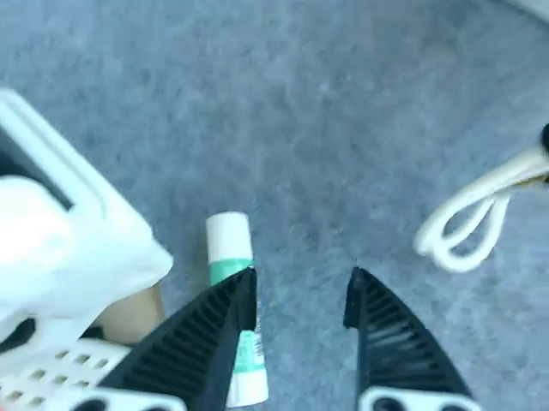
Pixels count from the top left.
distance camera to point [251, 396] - 0.161 meters
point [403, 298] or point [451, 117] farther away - point [451, 117]
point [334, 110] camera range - 0.216 meters
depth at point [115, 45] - 0.221 meters
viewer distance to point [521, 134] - 0.218 meters
